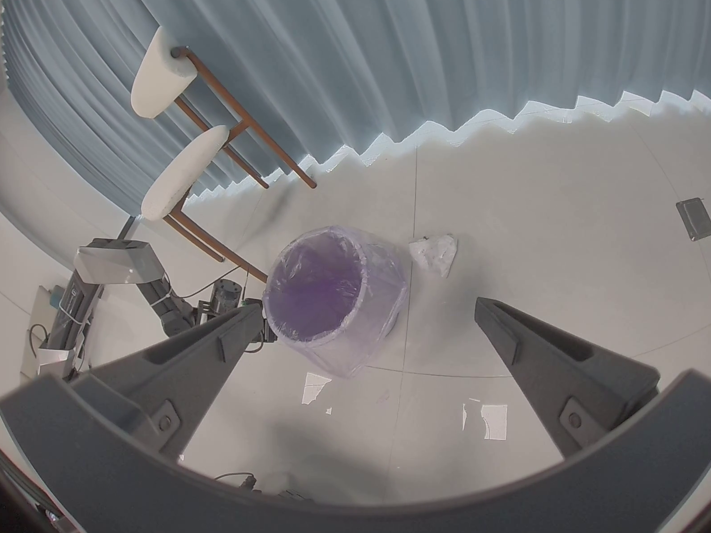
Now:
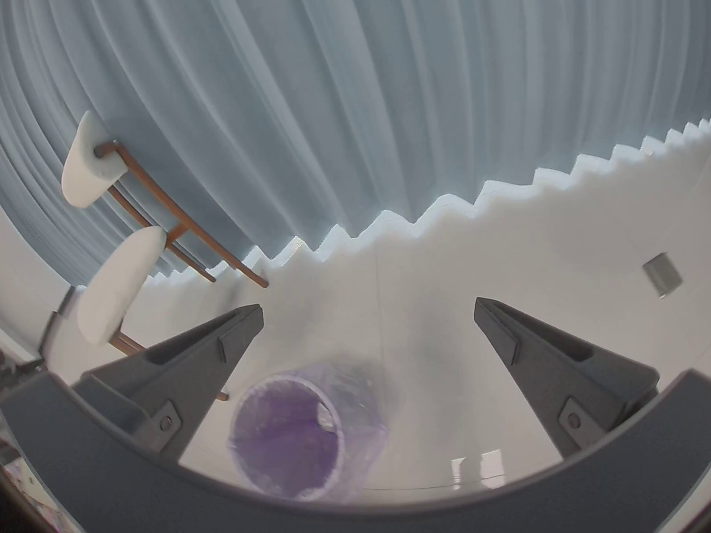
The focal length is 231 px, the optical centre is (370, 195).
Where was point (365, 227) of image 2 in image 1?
[408, 134]
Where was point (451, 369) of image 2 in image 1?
[474, 260]
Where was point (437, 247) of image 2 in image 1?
[475, 155]
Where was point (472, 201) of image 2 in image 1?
[512, 116]
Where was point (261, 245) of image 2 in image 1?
[313, 151]
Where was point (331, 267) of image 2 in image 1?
[375, 170]
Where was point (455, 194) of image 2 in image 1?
[496, 109]
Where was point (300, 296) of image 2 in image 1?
[344, 193]
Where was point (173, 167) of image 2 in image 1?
[236, 78]
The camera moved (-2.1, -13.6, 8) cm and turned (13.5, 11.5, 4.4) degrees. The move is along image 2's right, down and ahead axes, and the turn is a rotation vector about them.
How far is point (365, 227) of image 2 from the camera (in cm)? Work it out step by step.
In image 1: (408, 134)
Lens distortion: small
Corrected for the turn = (408, 134) rotated by (-13.5, -11.5, -4.4) degrees = (358, 189)
Parallax in y = 189 − 227 = -38 px
Pixels from centre = 189 − 195 = -6 px
Depth = (focal length × move down − pixels from centre × move ahead) ÷ parallax = (231 × (-13.6) − (-6) × 8) ÷ (-38) = (-3141.6 − (-48)) ÷ (-38) = -3093.6 ÷ (-38) = 81.4 cm
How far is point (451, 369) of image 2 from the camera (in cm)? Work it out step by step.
In image 1: (474, 260)
Lens distortion: too large to triangulate
Depth by eye ≈ 43.9 cm
